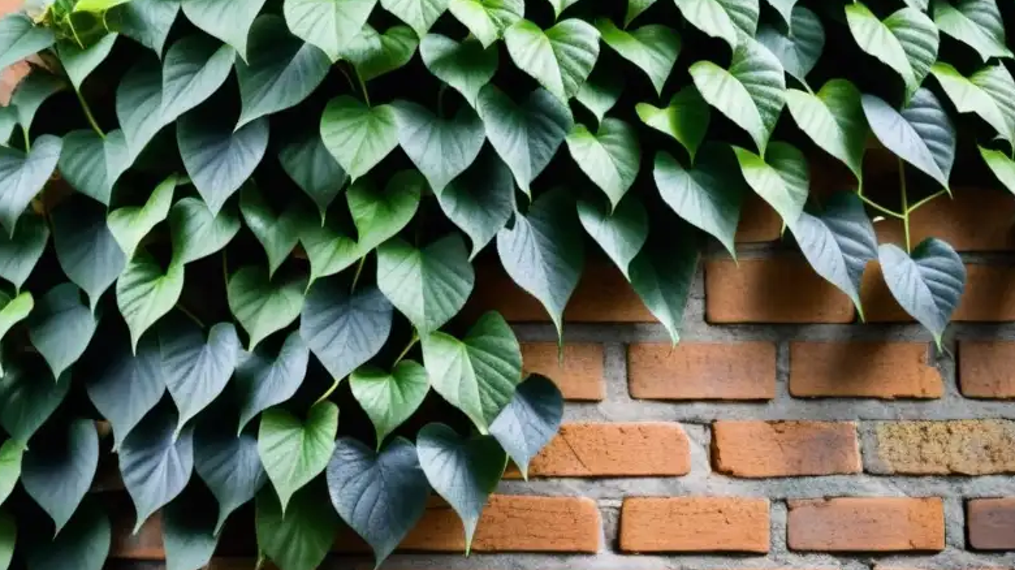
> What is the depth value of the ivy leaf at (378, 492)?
approximately 1.88 m
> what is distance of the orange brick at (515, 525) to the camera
approximately 1.97 m
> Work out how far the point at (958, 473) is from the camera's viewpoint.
approximately 2.01 m
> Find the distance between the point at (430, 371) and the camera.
approximately 1.85 m
